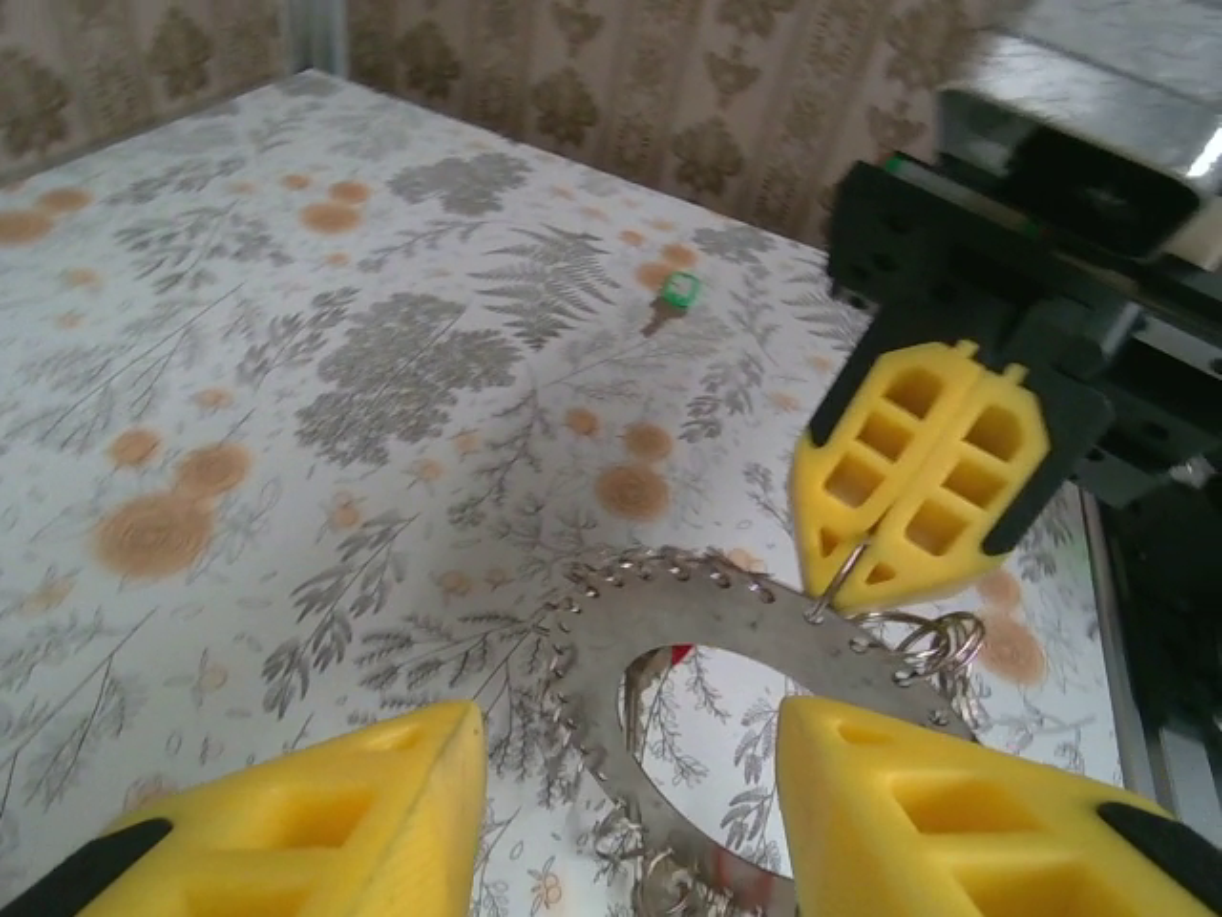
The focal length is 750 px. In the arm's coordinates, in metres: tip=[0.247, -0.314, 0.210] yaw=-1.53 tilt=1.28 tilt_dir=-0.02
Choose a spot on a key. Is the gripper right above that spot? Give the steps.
Key: at (663, 310)
Going straight down, the gripper lands: below the picture
Error right in the picture ≈ 0.063 m
Error up in the picture ≈ 0.405 m
Picture right, in the arm's axes = (cos(yaw), sin(yaw)) = (cos(-1.53), sin(-1.53)) = (0.041, -0.999)
Picture up, in the arm's axes = (-sin(yaw), cos(yaw)) = (0.999, 0.041)
Move = error right * picture right + error up * picture up = 0.063 * (0.041, -0.999) + 0.405 * (0.999, 0.041) = (0.407, -0.046) m
Target = tip + move = (0.247, -0.314) + (0.407, -0.046) = (0.654, -0.360) m
Length of the move = sqrt(0.407^2 + (-0.046)^2) = 0.410 m
Lined up (within 0.02 m)? 0.410 >= 0.02, so no
